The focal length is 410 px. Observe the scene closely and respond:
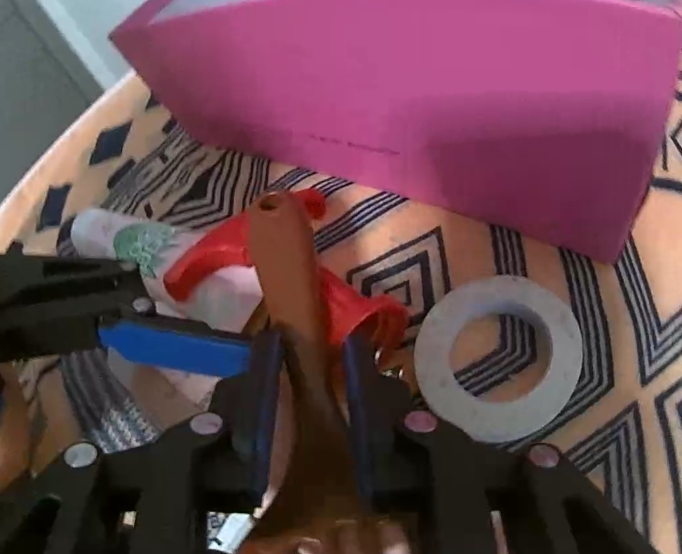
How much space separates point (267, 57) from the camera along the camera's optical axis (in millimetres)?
144

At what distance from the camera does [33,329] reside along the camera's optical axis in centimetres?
10.9

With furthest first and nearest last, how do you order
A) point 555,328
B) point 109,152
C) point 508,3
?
1. point 109,152
2. point 555,328
3. point 508,3

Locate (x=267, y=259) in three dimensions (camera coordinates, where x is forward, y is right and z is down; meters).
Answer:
(0.137, -0.025, -0.006)

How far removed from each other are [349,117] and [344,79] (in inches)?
0.87

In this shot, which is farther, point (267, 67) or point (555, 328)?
point (267, 67)

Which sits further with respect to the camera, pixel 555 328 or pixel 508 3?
pixel 555 328

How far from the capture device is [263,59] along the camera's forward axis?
0.146m

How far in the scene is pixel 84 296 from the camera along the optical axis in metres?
0.126

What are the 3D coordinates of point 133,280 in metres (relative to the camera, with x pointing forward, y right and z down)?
(0.145, -0.080, 0.002)

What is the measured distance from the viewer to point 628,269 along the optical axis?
132mm

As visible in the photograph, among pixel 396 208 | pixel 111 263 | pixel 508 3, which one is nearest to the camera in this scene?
pixel 508 3

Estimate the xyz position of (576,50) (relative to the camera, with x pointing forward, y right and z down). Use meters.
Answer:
(0.076, 0.058, -0.052)

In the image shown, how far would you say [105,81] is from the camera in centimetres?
114.5

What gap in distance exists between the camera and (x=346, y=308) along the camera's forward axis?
0.434 feet

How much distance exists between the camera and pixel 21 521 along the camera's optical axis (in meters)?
0.044

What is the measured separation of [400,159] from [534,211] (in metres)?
0.058

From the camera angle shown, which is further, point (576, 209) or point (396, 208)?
point (396, 208)

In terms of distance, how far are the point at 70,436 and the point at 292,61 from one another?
0.214m

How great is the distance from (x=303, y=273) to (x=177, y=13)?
0.748 ft

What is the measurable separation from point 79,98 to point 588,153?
1511mm

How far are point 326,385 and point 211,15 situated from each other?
0.144 m

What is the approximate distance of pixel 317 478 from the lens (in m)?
0.104
